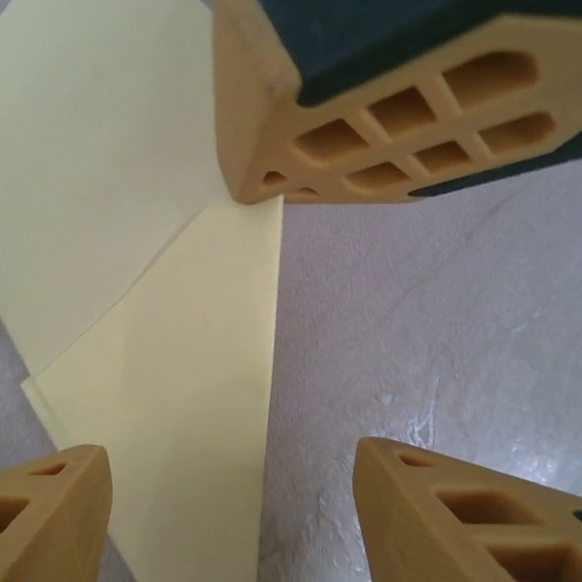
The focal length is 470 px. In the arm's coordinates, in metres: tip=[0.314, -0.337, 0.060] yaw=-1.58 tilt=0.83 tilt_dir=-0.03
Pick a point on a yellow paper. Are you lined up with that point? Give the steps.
Yellow paper: at (165, 381)
Spot straight below the gripper: (225, 463)
Offset right in the picture ≈ -0.016 m
Offset up in the picture ≈ 0.020 m
Picture right, in the arm's axes = (cos(yaw), sin(yaw)) = (cos(-1.58), sin(-1.58)) = (-0.009, -1.000)
Picture up, in the arm's axes = (-sin(yaw), cos(yaw)) = (1.000, -0.009)
Move = offset right * picture right + offset up * picture up = -0.016 * (-0.009, -1.000) + 0.020 * (1.000, -0.009) = (0.020, 0.016) m
New position = tip + move = (0.314, -0.337) + (0.020, 0.016) = (0.334, -0.321) m
Length of the move = sqrt(0.020^2 + 0.016^2) = 0.026 m
Lined up (within 0.02 m)? 0.026 >= 0.02, so no
